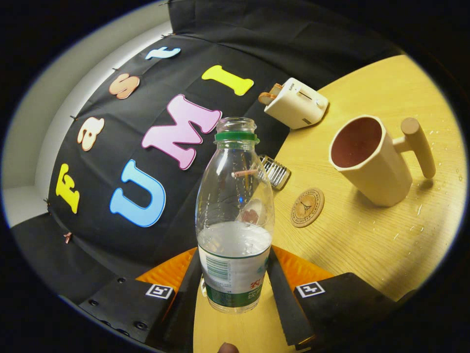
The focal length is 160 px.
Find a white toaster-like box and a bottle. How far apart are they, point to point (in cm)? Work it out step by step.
White toaster-like box: at (296, 103), depth ≈ 39.9 cm
Bottle: at (235, 215), depth ≈ 10.2 cm
Gap in the image plane ≈ 34.3 cm
Depth gap = 39.9 - 10.2 = 29.7 cm
Straight-line distance = √(gap in the image plane² + depth gap²) = √(34.3² + 29.7²) = 45.4 cm
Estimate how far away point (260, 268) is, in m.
0.108
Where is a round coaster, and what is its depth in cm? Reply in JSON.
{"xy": [307, 207], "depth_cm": 30.7}
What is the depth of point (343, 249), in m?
0.171
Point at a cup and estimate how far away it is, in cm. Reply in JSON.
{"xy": [372, 159], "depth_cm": 10.3}
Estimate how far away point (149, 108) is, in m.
0.648
